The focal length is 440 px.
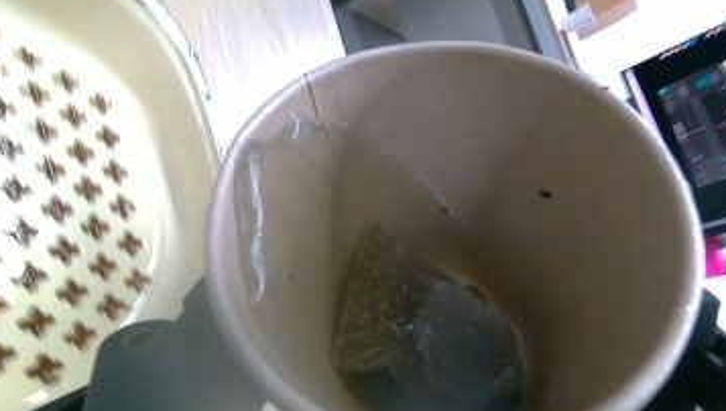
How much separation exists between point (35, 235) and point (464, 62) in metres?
0.12

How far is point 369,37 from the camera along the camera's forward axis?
196.4cm

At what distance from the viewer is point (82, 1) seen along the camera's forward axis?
0.480 ft

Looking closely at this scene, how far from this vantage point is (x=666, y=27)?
69.08 inches

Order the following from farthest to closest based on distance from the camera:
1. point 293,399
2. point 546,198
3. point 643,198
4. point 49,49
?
point 49,49, point 546,198, point 643,198, point 293,399

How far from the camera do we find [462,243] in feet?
0.47

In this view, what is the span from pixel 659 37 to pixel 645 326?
218.9 cm

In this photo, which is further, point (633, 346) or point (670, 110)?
point (670, 110)

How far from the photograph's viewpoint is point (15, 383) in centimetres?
11.4

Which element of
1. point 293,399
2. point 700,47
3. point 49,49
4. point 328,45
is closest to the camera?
point 293,399

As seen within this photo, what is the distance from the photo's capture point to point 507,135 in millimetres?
103

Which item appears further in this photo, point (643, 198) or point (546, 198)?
point (546, 198)

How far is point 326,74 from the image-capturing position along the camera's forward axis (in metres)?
0.09

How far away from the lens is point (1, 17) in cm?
14.1

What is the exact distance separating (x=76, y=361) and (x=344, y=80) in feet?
0.35

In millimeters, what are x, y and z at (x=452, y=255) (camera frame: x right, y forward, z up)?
(31, 149, -17)

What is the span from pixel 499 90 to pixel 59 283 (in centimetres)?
12.9

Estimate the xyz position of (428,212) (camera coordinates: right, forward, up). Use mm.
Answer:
(20, 136, -2)

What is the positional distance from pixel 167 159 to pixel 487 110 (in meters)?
0.12

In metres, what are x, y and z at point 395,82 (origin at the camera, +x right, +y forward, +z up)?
(0.007, 0.096, 0.027)

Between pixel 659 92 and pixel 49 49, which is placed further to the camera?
pixel 659 92

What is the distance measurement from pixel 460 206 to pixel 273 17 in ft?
1.16

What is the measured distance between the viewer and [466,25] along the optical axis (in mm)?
1579
